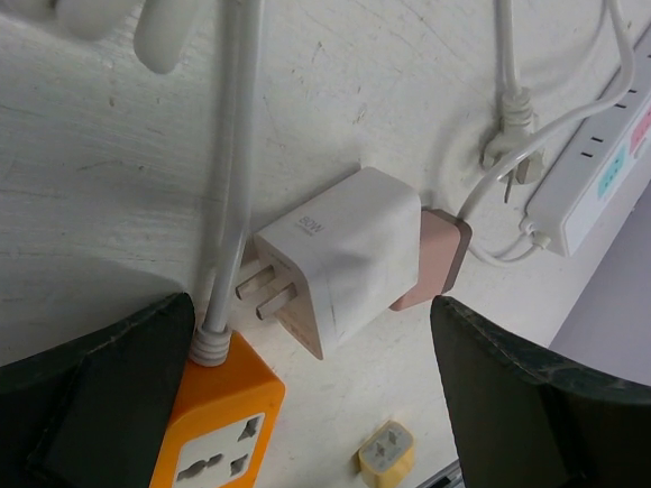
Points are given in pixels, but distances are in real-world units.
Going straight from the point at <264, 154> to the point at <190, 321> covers sixty-two millimetres.
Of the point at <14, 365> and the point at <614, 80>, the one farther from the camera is the point at <614, 80>.
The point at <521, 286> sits four hundred seventeen millimetres from the camera.
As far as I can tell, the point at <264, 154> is one hundred forty-five millimetres from the camera.
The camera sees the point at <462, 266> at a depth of three hundred one millimetres.
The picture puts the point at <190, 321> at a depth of one hundred fifty-one millimetres.
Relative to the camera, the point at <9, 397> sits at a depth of sixty-five millimetres.
